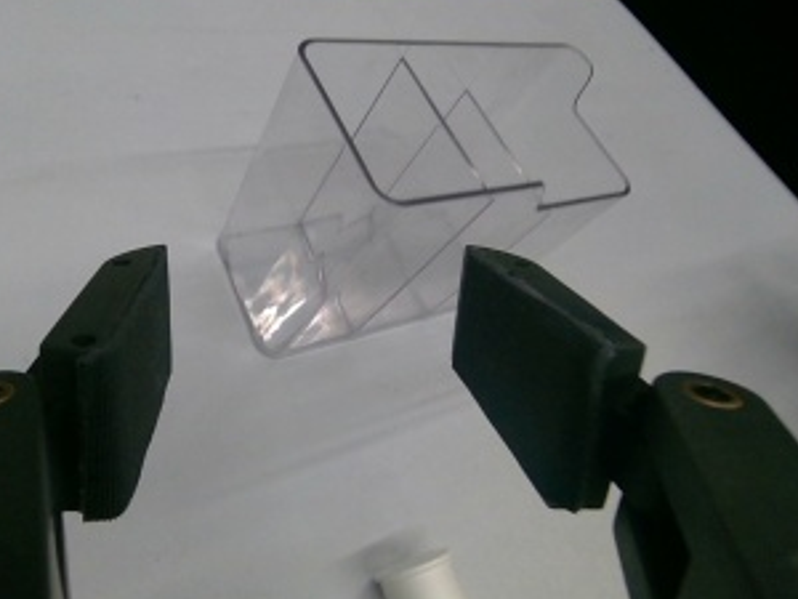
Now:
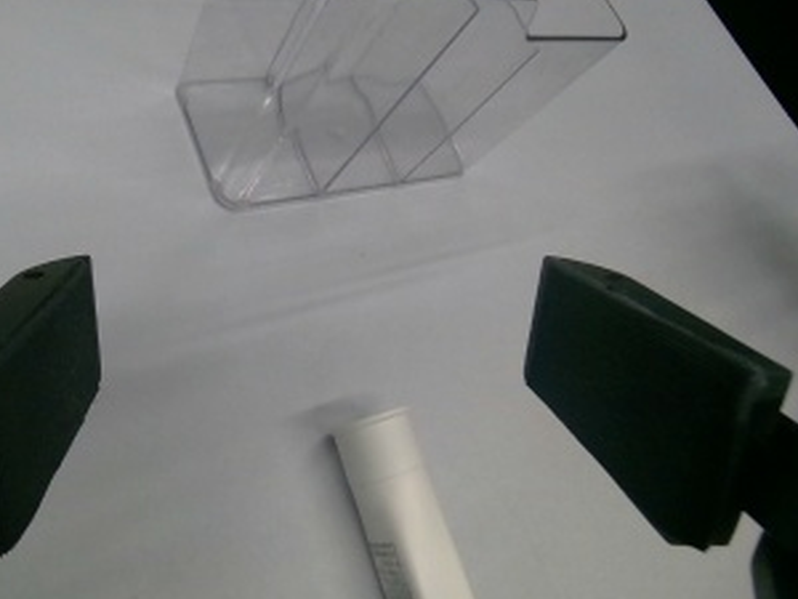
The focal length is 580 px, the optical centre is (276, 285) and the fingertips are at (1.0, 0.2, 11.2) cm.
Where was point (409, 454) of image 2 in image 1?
out of view
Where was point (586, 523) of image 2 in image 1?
out of view
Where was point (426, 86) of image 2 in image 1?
[452, 250]
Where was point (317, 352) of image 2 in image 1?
[360, 492]
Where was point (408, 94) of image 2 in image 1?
[435, 257]
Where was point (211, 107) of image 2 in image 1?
[250, 257]
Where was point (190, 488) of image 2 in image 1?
out of view
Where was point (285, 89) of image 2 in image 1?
[319, 237]
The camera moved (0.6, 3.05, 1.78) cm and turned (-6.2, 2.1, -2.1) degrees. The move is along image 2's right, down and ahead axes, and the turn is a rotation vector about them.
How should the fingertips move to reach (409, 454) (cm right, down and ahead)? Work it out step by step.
Same point in image 1: out of view, so can't triangulate
Depth by eye ≈ 17.7 cm
Right of the camera = (x − centre x) × depth ÷ focal length = (409 − 276) × 17.7 ÷ 580 = 4.1 cm
Down from the camera = (y − centre y) × depth ÷ focal length = (454 − 285) × 17.7 ÷ 580 = 5.2 cm
From the fingertips = (right, down, depth) − fingertips = (4.1, 5.2, 17.7) − (1.0, 0.2, 11.2) = (3.1, 5.0, 6.5) cm
Is that point where the fingertips would close? no
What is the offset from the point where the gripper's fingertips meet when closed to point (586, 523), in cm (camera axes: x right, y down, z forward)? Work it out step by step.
Same point in image 1: out of view, so can't triangulate
Depth by eye ≈ 22.0 cm
Right of the camera ≈ 11.9 cm
Down from the camera ≈ 9.1 cm
From the fingertips = (right, down, depth) − fingertips = (11.9, 9.1, 22.0) − (1.0, 0.2, 11.2) = (10.9, 8.9, 10.8) cm
Is that point where the fingertips would close? no
